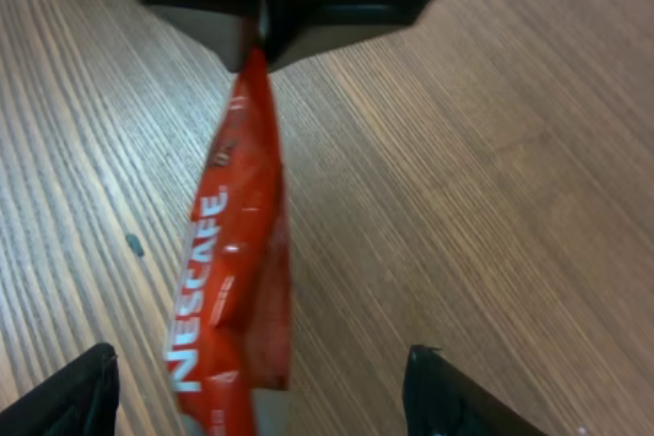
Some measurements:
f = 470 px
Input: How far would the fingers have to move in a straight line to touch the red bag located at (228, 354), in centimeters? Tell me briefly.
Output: Measured at the fingertips, my distance to the red bag located at (228, 354) is 0.8 centimeters.
